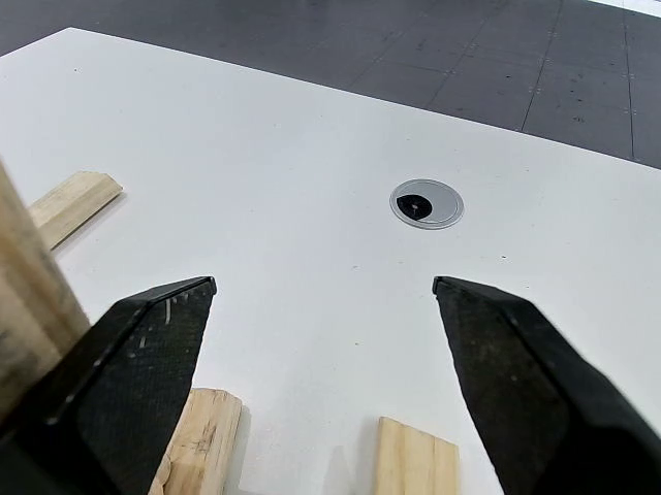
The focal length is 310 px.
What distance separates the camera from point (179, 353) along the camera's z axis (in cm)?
8.1

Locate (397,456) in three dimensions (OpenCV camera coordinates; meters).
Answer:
(0.031, 0.084, 0.139)

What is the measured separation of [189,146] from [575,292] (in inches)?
13.59

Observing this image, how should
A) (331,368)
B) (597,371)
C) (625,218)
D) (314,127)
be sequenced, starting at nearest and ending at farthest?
(597,371), (331,368), (625,218), (314,127)

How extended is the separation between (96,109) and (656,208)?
0.55 meters

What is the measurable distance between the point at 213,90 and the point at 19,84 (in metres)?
0.28

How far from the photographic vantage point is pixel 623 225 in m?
0.24

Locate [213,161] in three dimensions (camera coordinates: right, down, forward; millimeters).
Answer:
(-108, -101, 298)

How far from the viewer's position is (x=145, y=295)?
0.255 feet

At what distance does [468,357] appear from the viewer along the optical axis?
8.1 centimetres

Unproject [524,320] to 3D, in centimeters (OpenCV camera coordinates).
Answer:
(4.1, 1.1, 6.5)

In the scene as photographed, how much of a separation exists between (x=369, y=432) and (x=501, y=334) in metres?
0.12

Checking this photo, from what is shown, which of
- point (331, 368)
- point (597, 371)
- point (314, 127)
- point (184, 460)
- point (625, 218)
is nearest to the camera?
point (597, 371)

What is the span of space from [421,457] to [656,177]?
1.035 ft

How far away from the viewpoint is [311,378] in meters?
0.18

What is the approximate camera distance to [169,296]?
0.257ft

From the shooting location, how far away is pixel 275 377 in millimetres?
180

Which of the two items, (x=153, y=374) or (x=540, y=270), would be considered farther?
(x=540, y=270)

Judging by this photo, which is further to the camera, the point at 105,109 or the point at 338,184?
the point at 105,109

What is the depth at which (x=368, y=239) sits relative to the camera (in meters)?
0.24

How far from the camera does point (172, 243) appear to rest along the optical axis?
0.24 m

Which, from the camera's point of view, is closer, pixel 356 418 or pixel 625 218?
pixel 356 418

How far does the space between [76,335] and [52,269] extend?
0.01 meters
